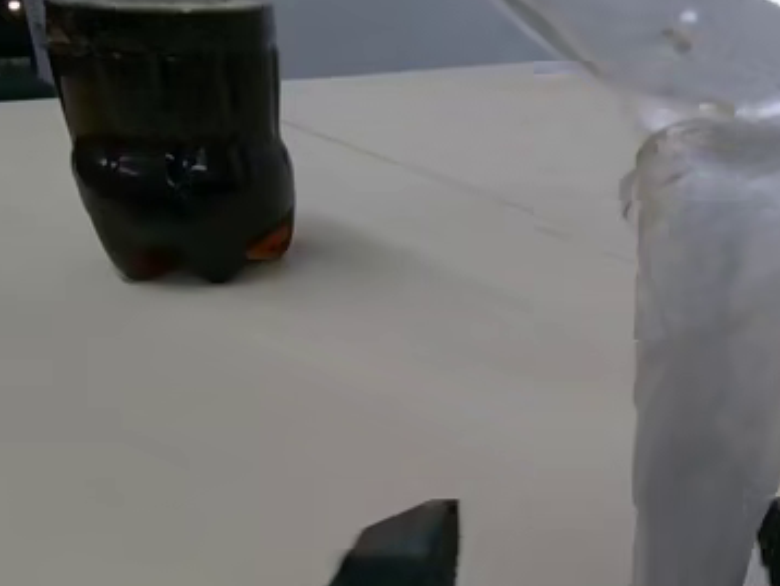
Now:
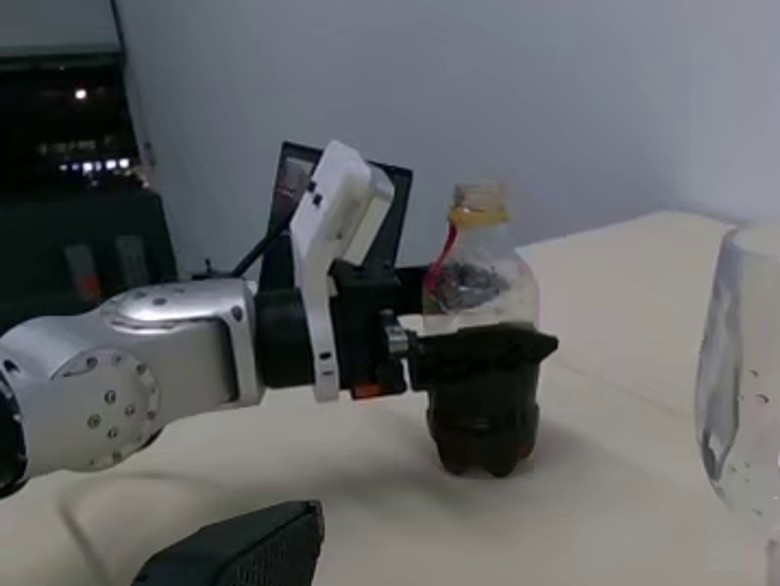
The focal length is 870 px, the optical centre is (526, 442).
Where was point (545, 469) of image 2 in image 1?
[302, 278]
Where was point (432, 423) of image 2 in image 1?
[82, 172]
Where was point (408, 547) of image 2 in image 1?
out of view
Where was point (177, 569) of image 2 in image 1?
on the gripper
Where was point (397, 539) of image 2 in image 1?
out of view
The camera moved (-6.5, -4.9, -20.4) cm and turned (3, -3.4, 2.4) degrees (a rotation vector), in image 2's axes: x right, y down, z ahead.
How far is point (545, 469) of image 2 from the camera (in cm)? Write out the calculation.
Same point in image 1: (302, 278)
Lens distortion: small
With the camera's turn undone = (302, 278) rotated by (-3, 3.4, -2.4) degrees = (352, 335)
Shift in x = 352 - 545 = -193 px
Pixels from centre = 352 - 526 = -174 px
Depth = (focal length * move right - pixels from centre * move ahead) / shift = (870 * (-6.5) - (-174) * (-20.4)) / (-193) = (-5655 - 3549.6) / (-193) = -9204.6 / (-193) = 47.7 cm
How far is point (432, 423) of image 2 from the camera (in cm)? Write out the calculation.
Same point in image 1: (82, 172)
Lens distortion: small
With the camera's turn undone = (82, 172) rotated by (-3, 3.4, -2.4) degrees = (141, 245)
Shift in x = 141 - 432 = -291 px
Pixels from centre = 141 - 526 = -385 px
Depth = (focal length * move right - pixels from centre * move ahead) / shift = (870 * (-6.5) - (-385) * (-20.4)) / (-291) = (-5655 - 7854) / (-291) = -13509 / (-291) = 46.4 cm
